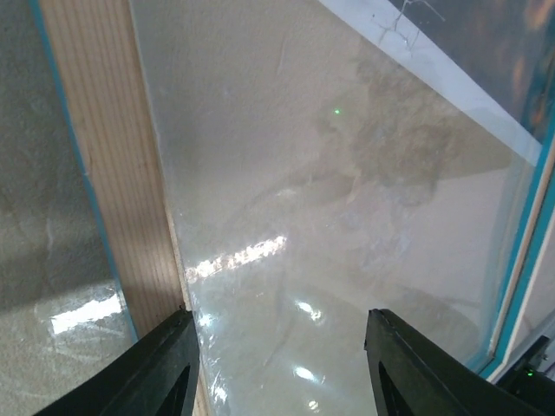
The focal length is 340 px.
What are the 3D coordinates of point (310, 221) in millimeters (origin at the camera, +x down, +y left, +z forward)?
(5, -13, 142)

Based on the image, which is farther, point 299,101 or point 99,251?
point 299,101

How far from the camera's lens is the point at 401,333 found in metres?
0.08

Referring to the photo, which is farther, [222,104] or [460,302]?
[460,302]

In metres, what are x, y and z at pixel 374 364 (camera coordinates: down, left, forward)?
(0.044, -0.027, 0.095)

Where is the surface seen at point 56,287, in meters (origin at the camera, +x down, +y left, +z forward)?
(0.021, 0.061, 0.092)

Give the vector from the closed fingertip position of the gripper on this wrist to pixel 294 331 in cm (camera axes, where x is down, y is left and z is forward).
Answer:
(2.4, -0.6, 6.5)

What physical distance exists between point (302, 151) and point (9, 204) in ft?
0.29

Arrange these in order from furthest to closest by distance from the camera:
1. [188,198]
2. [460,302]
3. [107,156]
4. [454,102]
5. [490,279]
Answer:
[490,279] → [460,302] → [454,102] → [188,198] → [107,156]

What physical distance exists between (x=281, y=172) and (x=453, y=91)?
0.11m

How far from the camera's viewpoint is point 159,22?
3.36 inches

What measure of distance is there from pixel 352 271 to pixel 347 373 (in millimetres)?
76

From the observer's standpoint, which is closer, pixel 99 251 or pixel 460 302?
pixel 99 251

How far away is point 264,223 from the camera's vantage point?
0.13 metres

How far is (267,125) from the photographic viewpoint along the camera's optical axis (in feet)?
0.37

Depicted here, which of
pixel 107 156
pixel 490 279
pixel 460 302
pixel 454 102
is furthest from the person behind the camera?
pixel 490 279

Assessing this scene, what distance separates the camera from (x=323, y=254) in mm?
153

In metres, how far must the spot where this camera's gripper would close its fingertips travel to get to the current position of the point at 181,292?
0.04

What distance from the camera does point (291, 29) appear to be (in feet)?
0.35

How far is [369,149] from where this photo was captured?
0.15m

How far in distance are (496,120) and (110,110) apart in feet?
0.71

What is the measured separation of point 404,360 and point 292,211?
0.07m

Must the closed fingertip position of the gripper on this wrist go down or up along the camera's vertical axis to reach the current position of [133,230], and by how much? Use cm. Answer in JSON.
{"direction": "up", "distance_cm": 2.8}

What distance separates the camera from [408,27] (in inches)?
5.38

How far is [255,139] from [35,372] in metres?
0.10

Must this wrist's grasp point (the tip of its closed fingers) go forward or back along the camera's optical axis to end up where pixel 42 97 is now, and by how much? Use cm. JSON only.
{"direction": "back", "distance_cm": 1.9}

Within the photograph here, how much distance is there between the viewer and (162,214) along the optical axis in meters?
0.10
